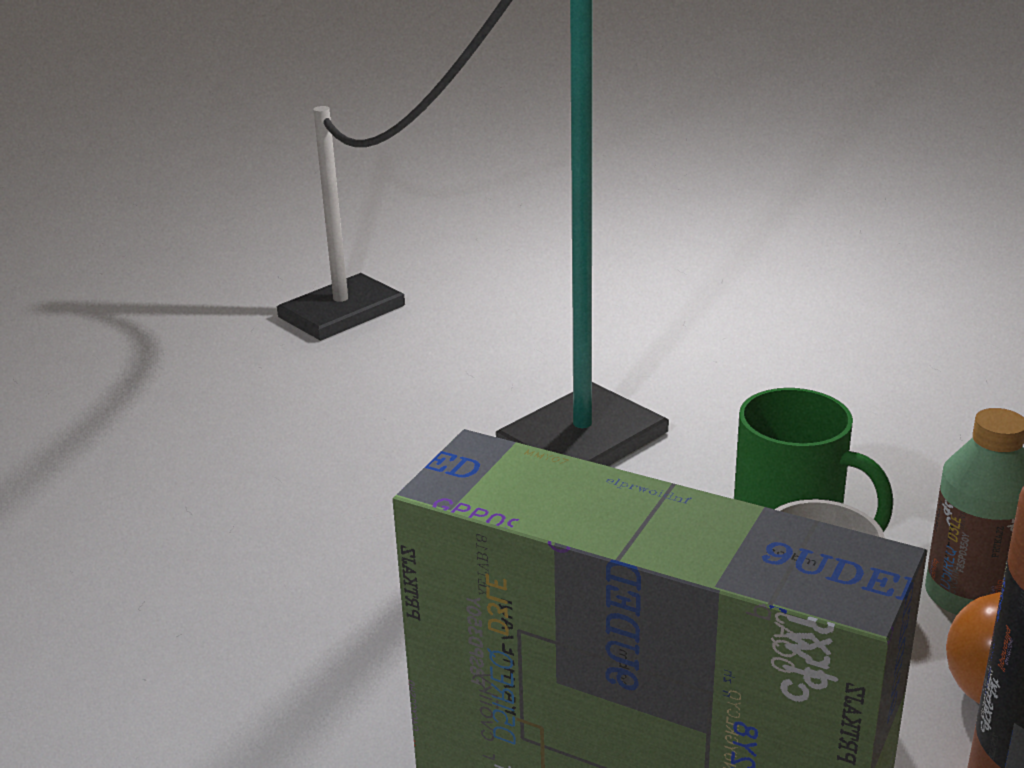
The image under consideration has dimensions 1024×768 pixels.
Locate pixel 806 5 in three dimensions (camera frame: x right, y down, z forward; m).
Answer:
(0.462, -0.593, 2.137)

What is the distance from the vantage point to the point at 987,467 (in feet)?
2.691

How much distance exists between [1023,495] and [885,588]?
226 millimetres

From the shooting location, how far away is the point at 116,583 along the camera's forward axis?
92.0 cm

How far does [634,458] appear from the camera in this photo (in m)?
1.034

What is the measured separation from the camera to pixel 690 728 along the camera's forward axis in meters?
0.498

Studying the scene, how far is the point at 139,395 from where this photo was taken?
3.735 ft

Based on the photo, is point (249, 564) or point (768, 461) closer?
point (768, 461)

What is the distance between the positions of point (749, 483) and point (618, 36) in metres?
1.262

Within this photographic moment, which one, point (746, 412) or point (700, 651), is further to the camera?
point (746, 412)

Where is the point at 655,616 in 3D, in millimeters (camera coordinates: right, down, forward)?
(51, 82, 481)

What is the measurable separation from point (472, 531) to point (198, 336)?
777 millimetres

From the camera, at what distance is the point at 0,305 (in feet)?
4.245

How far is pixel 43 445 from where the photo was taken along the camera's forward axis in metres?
1.075

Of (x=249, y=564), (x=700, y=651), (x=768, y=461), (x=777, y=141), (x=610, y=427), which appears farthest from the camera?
(x=777, y=141)

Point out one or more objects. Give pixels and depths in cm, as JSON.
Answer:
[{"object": "bottle", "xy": [977, 511], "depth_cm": 82.6}]

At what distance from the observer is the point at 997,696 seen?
2.267 ft

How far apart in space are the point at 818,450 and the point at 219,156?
0.988 m
